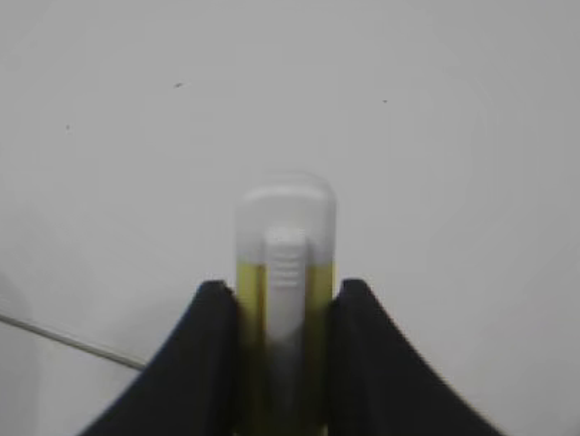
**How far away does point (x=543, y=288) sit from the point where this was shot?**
11.3 in.

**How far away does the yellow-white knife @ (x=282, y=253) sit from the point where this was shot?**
4.3 in.

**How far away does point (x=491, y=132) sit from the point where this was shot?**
14.1 in.

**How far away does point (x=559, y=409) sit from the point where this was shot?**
9.9 in.

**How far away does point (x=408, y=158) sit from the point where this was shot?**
13.6 in.

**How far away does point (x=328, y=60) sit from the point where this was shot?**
16.1 in.

